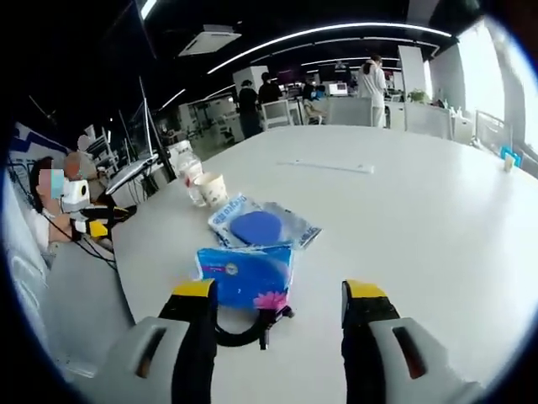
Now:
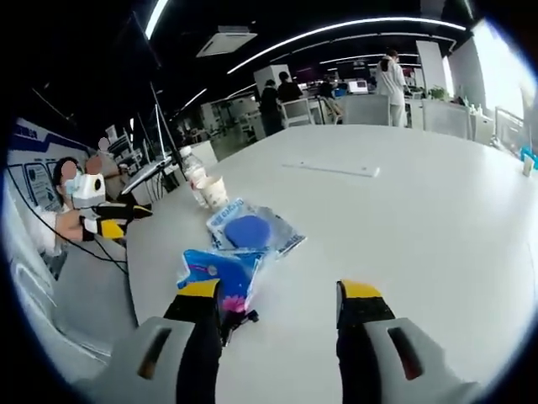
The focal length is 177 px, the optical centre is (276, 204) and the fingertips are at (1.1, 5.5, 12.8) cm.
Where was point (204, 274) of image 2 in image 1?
[219, 274]
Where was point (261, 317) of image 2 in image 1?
[296, 313]
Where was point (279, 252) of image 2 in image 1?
[300, 245]
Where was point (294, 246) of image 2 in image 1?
[313, 238]
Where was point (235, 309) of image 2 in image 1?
[275, 306]
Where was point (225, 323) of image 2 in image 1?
[257, 322]
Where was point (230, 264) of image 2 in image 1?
[255, 260]
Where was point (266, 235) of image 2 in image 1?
[278, 230]
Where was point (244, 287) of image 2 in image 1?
[278, 282]
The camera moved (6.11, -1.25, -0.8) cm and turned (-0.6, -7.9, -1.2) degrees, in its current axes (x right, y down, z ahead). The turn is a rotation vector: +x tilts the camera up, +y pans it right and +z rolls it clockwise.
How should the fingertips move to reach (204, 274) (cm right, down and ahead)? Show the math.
In image 1: (219, 274)
Lens distortion: too large to triangulate
Depth: about 22.4 cm
Right of the camera: about -10.2 cm
Down from the camera: about 10.0 cm
Offset = (right, down, depth) - fingertips = (-10.2, 10.0, 22.4) - (1.1, 5.5, 12.8) = (-11.3, 4.5, 9.6) cm
Between the fingers? no
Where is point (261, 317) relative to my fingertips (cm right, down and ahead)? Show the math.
In image 1: (296, 313)
Lens distortion: significant, but it mostly cancels in the depth
With the camera's turn undone = (296, 313) rotated by (0.6, 7.9, 1.2) degrees = (319, 314)
Shift in x = 319 - 261 = 58 px
Pixels from centre = 319 - 276 = 43 px
Depth = (focal length * move right - pixels from centre * move ahead) / shift = (177 * 6.11 - 43 * (-0.8)) / 58 = (1081.47 - (-34.4)) / 58 = 1115.87 / 58 = 19.2 cm
Right of the camera: about -1.8 cm
Down from the camera: about 14.4 cm
Offset = (right, down, depth) - fingertips = (-1.8, 14.4, 19.2) - (1.1, 5.5, 12.8) = (-2.9, 8.9, 6.4) cm
Between the fingers? no
